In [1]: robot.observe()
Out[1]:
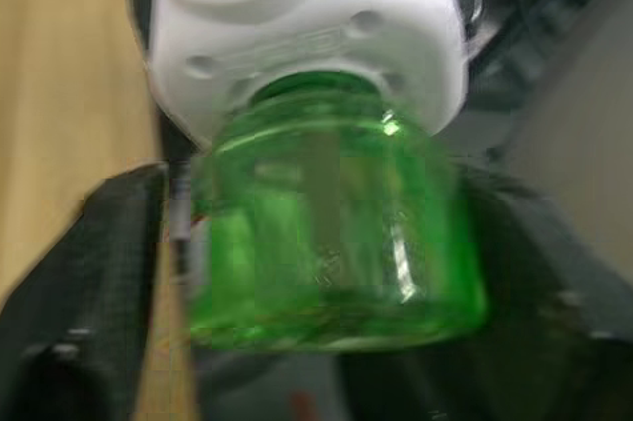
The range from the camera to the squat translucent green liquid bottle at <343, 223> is 68 mm.
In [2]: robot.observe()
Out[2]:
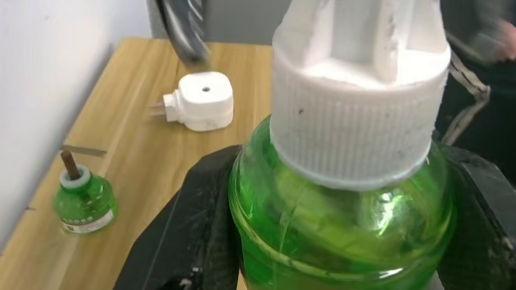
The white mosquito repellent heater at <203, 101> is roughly 67 mm across.
